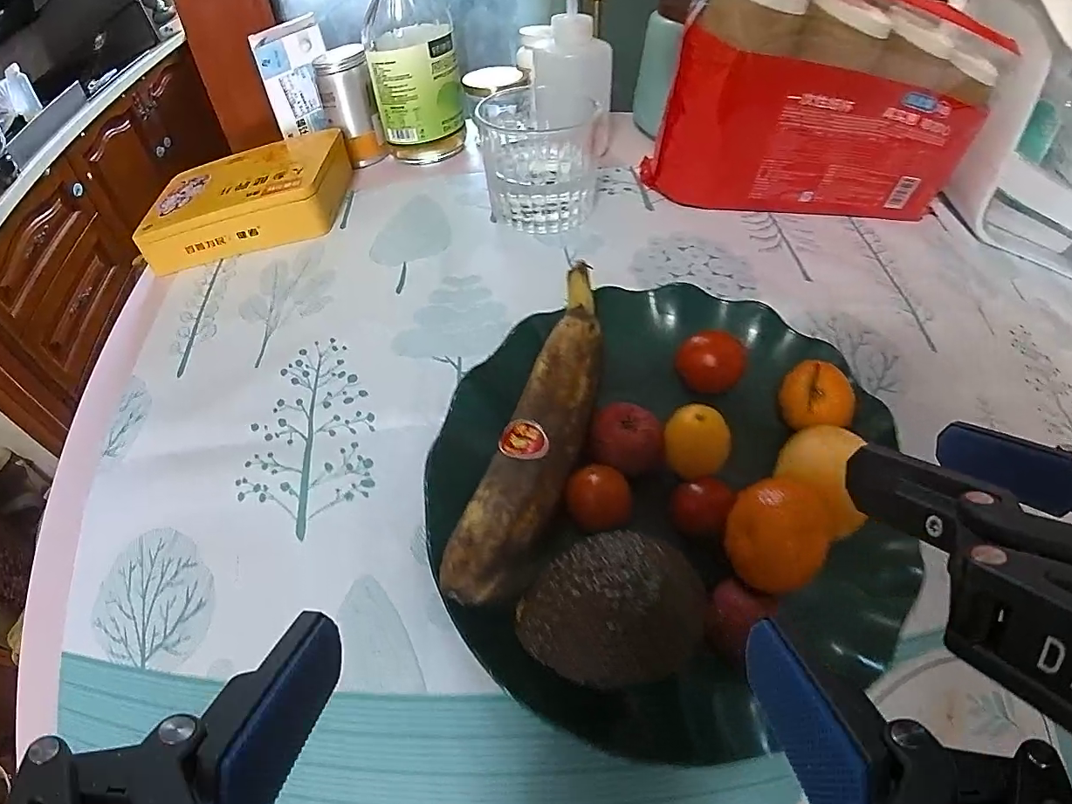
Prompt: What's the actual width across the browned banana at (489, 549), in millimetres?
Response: Something like 34 millimetres.

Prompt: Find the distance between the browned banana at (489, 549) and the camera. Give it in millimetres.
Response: The browned banana at (489, 549) sits about 198 millimetres away.

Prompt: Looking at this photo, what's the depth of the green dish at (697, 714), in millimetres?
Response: I'd estimate 197 millimetres.

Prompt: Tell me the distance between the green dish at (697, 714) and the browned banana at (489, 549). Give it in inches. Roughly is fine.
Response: It's about 4 inches.

